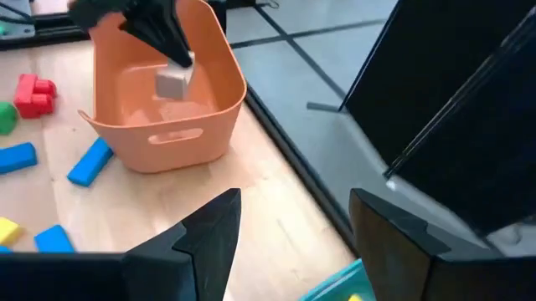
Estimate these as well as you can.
Query: Robot gripper question: is the blue bar block at (82, 175) within 30 inches of the fingertips in a straight line?
Result: Yes
Query: Considering the location of the blue bar block at (82, 175), what displacement along the camera's left/right, up/down and forward/back would the orange bin at (157, 143) need to reach it? Answer in inches.
Result: Left: 4.3 inches, down: 1.6 inches and forward: 1.2 inches
